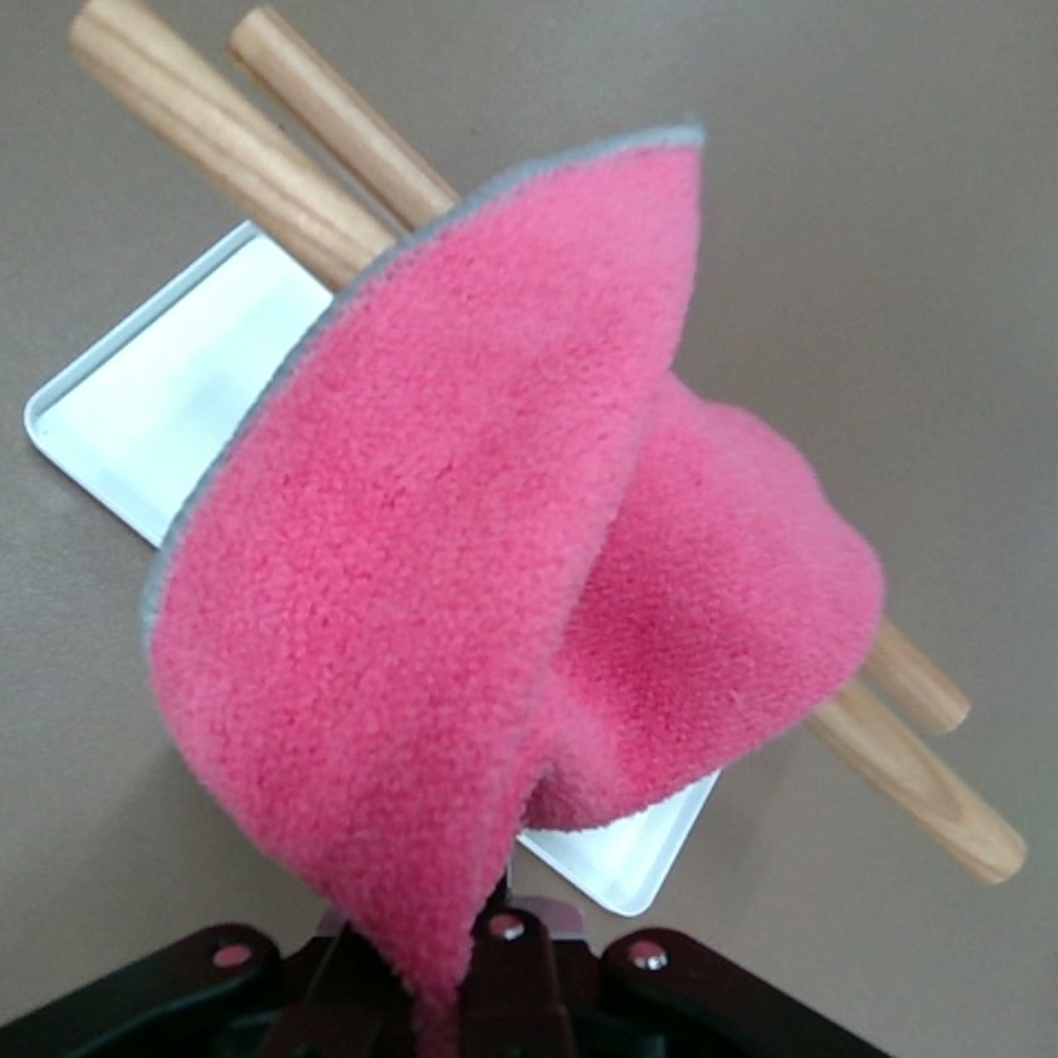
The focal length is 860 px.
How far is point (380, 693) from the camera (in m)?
0.110
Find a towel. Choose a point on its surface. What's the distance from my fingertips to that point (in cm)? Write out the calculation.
Where the fingertips would meet: at (464, 861), depth ≈ 16.4 cm
Towel: at (490, 585), depth ≈ 11.5 cm
Ahead = object depth - fingertip depth = 11.5 - 16.4 = -4.9 cm
Right of the fingertips ≈ 0.7 cm
Down from the fingertips ≈ -5.6 cm
Straight-line distance = sqrt(ahead^2 + right^2 + down^2) = sqrt((-4.9)^2 + 0.7^2 + (-5.6)^2) = 7.5 cm
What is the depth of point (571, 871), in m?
0.267
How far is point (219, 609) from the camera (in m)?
0.113
